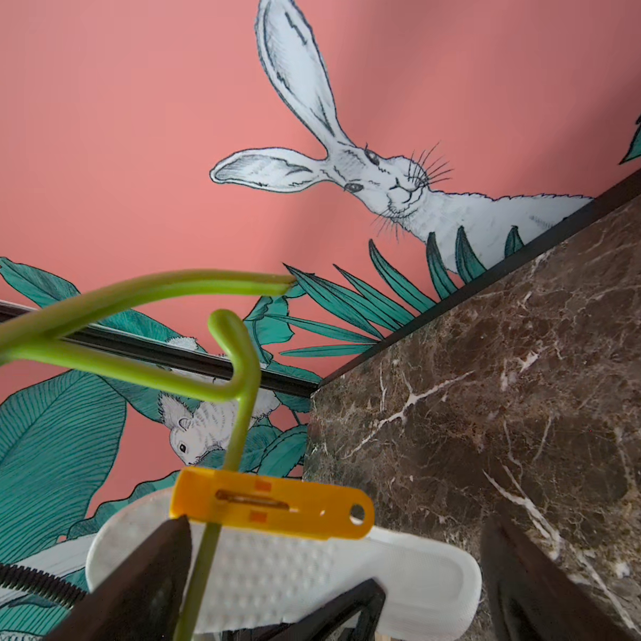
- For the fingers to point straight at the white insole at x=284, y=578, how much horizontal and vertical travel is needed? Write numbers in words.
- Three centimetres left, eleven centimetres down
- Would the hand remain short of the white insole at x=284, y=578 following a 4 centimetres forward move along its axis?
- Yes
